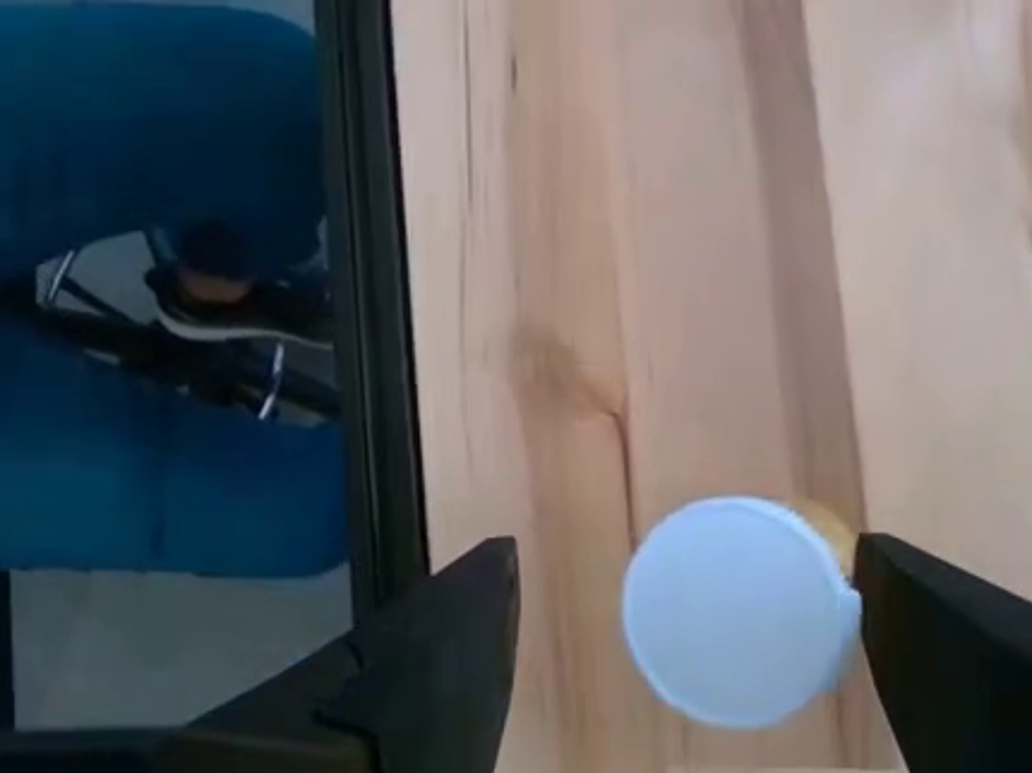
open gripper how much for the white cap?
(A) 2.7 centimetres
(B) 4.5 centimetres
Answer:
A
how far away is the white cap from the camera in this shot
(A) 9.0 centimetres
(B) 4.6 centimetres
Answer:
A
